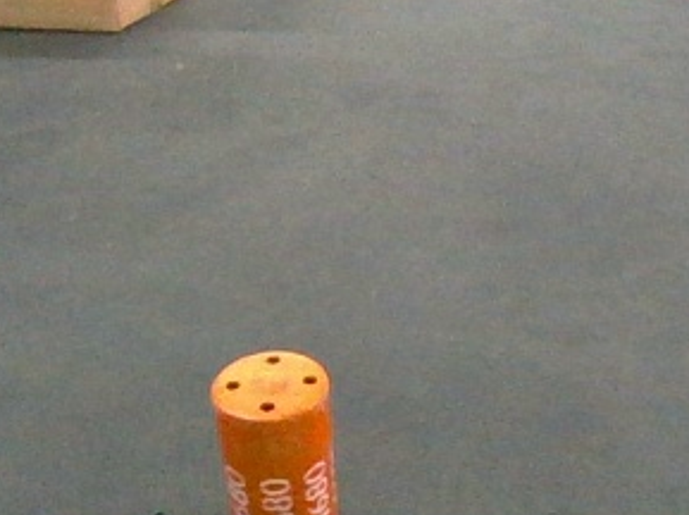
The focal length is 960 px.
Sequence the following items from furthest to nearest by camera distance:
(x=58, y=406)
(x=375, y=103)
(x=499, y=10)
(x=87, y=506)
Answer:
(x=499, y=10) → (x=375, y=103) → (x=58, y=406) → (x=87, y=506)

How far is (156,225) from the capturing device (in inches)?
27.84

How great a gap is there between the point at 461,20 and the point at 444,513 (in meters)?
0.96

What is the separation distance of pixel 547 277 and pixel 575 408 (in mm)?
154

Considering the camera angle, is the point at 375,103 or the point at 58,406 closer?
the point at 58,406

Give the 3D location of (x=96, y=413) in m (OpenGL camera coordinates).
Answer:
(-0.125, -0.080, -0.495)

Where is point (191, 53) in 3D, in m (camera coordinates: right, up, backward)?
(-0.169, 0.228, -1.126)

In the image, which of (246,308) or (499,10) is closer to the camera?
(246,308)

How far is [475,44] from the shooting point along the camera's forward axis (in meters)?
1.16

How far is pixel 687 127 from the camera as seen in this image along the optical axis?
0.89m

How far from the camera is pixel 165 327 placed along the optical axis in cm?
57.3

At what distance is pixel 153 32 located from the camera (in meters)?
1.22

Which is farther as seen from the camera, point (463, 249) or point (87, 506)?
point (463, 249)

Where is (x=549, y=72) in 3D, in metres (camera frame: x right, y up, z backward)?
(0.226, 0.202, -1.053)

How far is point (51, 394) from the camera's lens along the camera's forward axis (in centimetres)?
51.3

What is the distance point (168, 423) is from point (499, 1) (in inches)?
41.05

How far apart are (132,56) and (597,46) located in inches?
21.13

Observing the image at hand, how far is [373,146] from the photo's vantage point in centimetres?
85.2

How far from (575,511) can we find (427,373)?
13.2 centimetres

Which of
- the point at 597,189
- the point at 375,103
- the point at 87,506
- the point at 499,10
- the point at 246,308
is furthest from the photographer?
the point at 499,10

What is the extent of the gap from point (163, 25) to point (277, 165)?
0.50 m

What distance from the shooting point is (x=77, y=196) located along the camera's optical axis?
2.500 feet

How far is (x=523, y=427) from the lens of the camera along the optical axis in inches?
18.53
